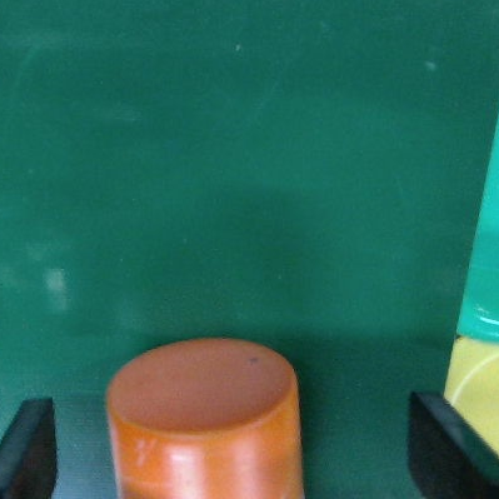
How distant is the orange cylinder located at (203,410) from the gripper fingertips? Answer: 3.1 cm
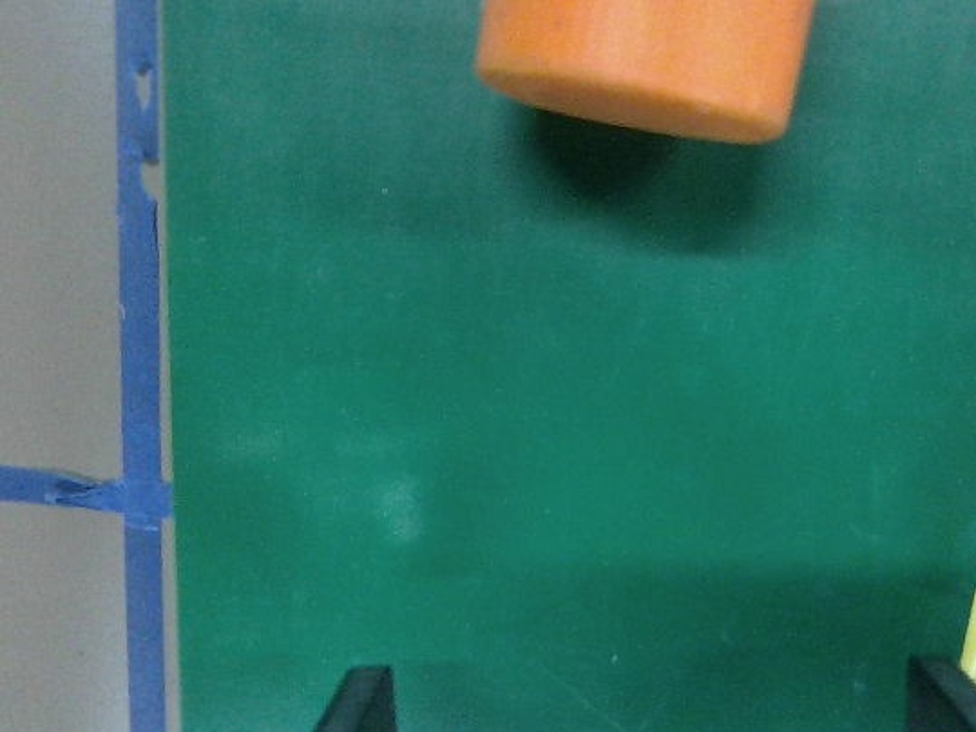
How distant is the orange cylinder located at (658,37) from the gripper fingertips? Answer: 11.5 cm
